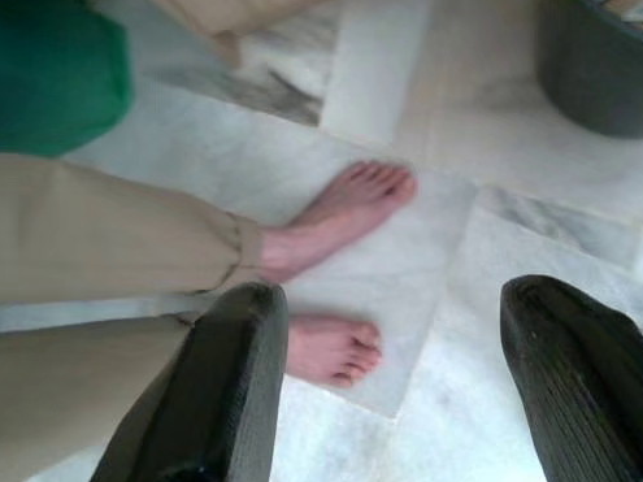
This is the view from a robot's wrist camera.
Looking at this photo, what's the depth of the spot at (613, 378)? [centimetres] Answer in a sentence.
The spot at (613, 378) has a depth from the camera of 6.2cm.
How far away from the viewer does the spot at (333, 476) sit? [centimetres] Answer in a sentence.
The photo places the spot at (333, 476) at a depth of 63.5cm.
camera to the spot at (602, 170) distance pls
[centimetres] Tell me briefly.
The depth of the spot at (602, 170) is 59.3cm.
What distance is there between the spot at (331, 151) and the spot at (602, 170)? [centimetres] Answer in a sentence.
The 3D distance between the spot at (331, 151) and the spot at (602, 170) comes to 33.5cm.
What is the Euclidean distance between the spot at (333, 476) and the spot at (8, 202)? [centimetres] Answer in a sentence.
The 3D distance between the spot at (333, 476) and the spot at (8, 202) comes to 47.3cm.
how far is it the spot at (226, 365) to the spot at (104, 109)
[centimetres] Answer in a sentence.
The distance of the spot at (226, 365) from the spot at (104, 109) is about 88.4cm.
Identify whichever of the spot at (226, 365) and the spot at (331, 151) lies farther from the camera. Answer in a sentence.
Depth comparison of the spot at (226, 365) and the spot at (331, 151): the farther is the spot at (331, 151).
